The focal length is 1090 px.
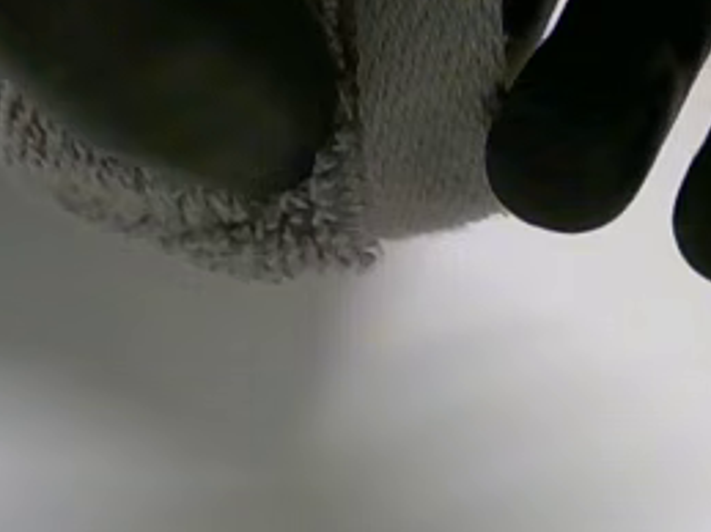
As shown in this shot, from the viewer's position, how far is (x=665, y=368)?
0.348 meters

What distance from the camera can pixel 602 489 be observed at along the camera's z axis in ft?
0.999

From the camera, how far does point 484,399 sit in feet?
1.001

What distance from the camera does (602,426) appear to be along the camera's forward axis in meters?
0.320

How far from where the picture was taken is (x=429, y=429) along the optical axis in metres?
0.289

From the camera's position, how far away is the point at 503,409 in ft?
1.004

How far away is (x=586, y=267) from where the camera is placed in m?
0.363

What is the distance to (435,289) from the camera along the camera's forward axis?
12.77 inches
